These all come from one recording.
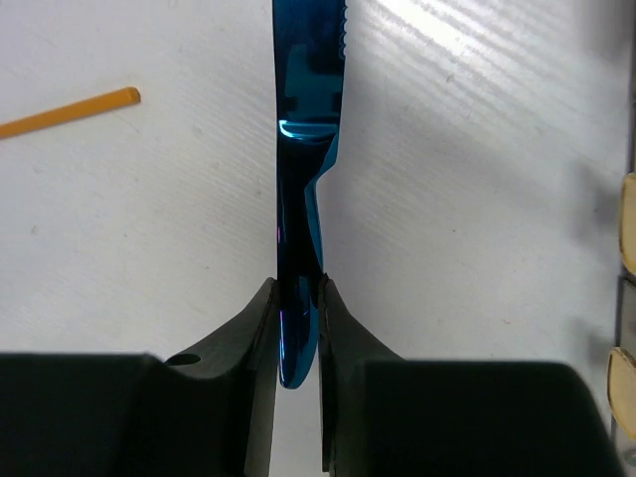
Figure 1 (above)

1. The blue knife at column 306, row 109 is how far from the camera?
~11.1 cm
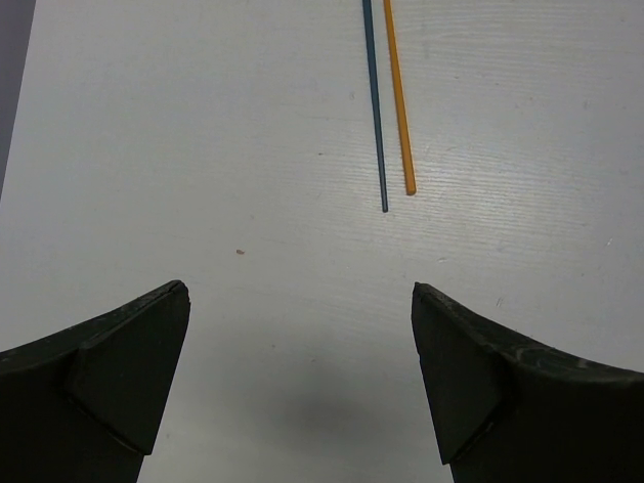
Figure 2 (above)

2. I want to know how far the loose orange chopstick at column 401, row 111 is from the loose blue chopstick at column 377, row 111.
~1.8 cm
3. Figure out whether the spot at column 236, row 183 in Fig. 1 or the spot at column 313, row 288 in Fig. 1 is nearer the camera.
the spot at column 313, row 288 in Fig. 1
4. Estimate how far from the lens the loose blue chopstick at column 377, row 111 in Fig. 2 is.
~30.9 cm
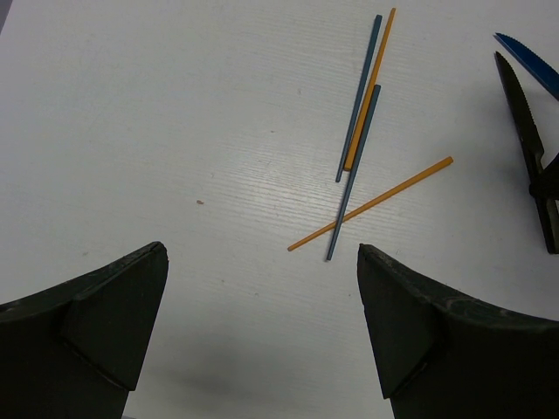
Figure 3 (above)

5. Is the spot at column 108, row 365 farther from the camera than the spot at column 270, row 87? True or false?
false
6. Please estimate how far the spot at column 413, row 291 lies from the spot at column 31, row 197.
~37.1 cm
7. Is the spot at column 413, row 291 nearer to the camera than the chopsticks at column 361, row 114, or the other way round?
the spot at column 413, row 291
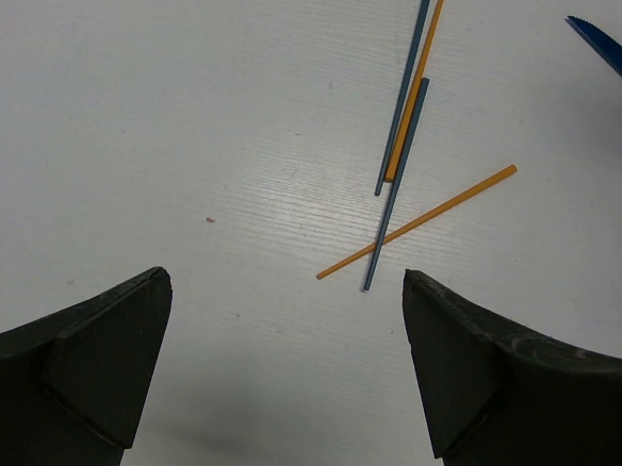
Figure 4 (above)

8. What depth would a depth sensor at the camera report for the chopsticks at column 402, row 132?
~34.7 cm
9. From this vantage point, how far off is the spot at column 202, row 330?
~32.3 cm
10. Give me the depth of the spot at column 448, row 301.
~10.9 cm
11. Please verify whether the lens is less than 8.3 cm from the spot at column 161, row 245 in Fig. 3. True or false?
false
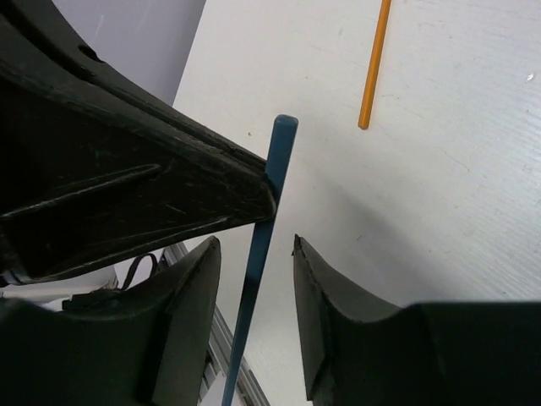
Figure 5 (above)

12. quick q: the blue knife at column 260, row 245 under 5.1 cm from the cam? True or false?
false
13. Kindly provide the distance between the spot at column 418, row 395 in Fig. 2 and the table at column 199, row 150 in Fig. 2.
~26.0 cm
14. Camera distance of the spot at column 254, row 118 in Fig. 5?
~39.7 cm
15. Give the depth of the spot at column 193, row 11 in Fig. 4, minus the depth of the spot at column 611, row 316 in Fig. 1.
17.0 cm
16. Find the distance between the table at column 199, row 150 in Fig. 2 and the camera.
~33.7 cm
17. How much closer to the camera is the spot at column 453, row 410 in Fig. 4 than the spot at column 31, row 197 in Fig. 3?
23.5 cm
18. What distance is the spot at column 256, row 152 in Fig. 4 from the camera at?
~34.4 cm
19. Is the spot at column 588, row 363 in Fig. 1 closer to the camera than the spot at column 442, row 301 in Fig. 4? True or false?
false
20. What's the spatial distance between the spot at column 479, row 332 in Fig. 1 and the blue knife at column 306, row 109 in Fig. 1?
~15.4 cm
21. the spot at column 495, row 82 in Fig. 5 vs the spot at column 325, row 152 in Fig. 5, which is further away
the spot at column 325, row 152 in Fig. 5
